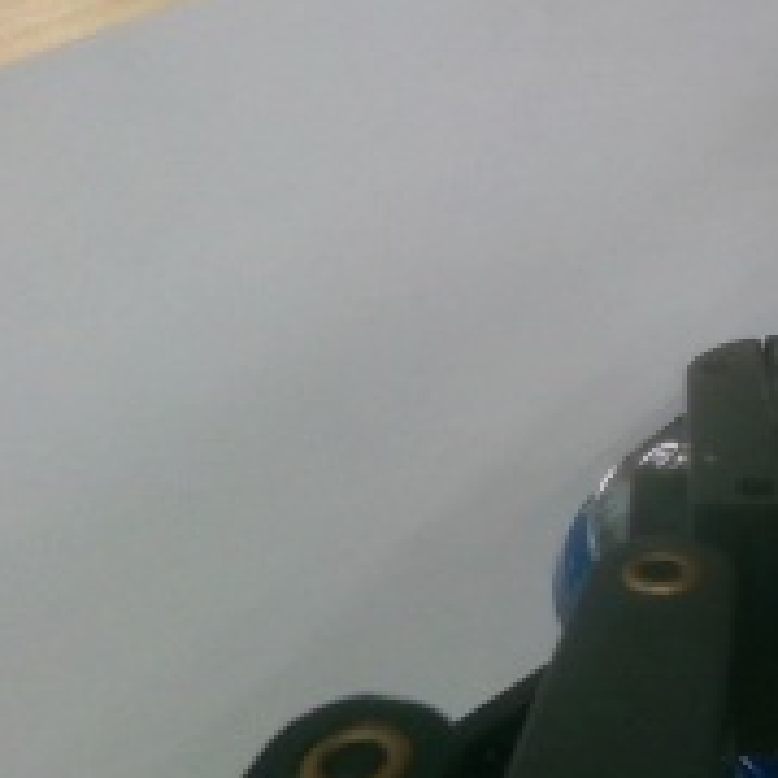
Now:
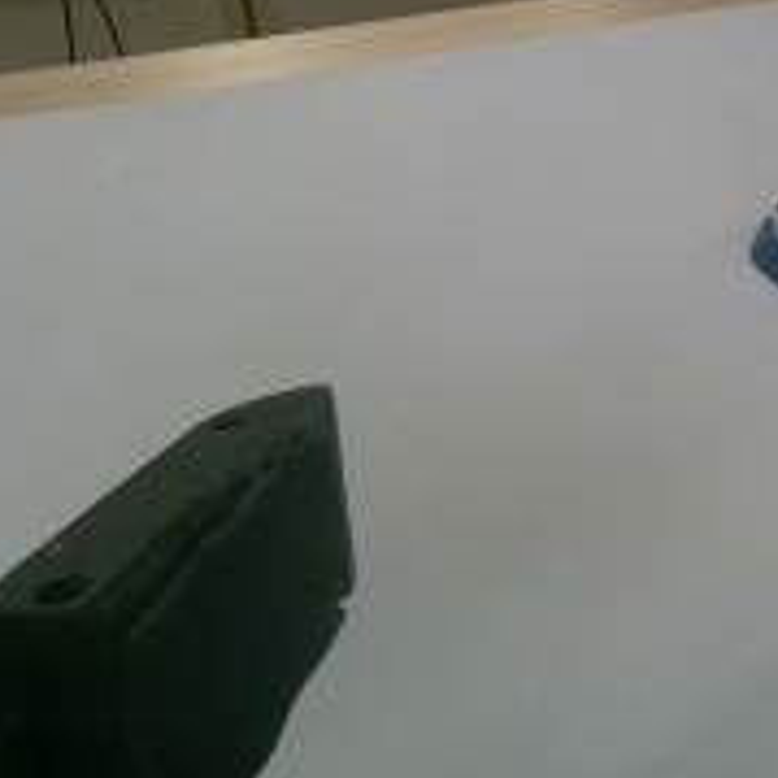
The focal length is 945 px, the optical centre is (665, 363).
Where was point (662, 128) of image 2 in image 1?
[366, 228]
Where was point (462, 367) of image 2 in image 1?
out of view
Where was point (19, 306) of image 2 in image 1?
out of view
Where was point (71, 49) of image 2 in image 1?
out of view
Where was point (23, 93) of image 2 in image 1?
out of view
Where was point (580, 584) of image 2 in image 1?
out of view
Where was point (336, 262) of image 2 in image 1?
out of view
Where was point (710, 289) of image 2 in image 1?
hidden
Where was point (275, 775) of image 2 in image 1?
out of view
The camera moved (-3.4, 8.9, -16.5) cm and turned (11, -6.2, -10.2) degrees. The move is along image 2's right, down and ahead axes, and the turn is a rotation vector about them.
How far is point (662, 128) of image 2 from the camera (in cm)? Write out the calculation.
Same point in image 1: (366, 228)
Lens distortion: small
Corrected for the turn = (366, 228) rotated by (-11, 6.2, 10.2) degrees = (490, 371)
Disparity in y = 371 - 128 = 243 px
Pixels from centre = 371 - 363 = 8 px
Depth = (focal length * move down - pixels from centre * move ahead) / disparity = (945 * 8.9 - 8 * (-16.5)) / 243 = (8410.5 - (-132)) / 243 = 8542.5 / 243 = 35.2 cm
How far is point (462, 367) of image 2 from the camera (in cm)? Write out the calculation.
Same point in image 1: out of view, so can't triangulate
Depth by eye: about 23.9 cm
